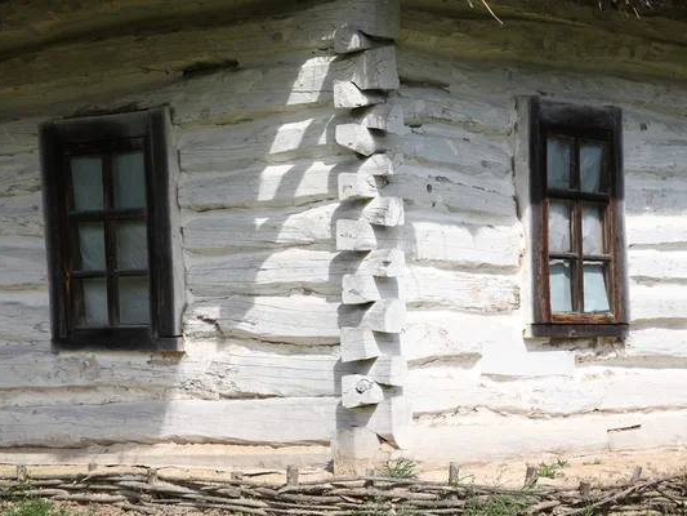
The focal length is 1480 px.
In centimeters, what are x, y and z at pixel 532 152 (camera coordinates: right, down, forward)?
(113, -63, 887)

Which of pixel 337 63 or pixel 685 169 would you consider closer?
pixel 337 63

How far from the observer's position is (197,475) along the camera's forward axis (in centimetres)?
813

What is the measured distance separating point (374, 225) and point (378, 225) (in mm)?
22

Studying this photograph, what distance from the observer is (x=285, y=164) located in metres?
8.21

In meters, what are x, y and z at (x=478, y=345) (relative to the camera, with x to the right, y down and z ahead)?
(0.78, 0.50, 8.49)

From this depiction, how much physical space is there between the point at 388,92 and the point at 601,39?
1916 mm

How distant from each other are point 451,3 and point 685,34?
6.43 ft

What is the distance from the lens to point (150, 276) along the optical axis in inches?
342

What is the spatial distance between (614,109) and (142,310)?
3235 mm

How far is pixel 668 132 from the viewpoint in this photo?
9801 mm

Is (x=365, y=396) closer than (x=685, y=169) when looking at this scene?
Yes

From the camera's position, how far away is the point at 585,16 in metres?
9.04

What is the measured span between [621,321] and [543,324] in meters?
0.77

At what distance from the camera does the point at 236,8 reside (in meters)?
8.39

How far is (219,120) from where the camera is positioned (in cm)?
846

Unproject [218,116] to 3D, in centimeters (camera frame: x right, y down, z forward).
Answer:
(-71, -80, 844)

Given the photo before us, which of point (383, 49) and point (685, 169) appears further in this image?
point (685, 169)

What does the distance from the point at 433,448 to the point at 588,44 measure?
2.82 metres

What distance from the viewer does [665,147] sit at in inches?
384

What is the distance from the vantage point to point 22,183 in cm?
914
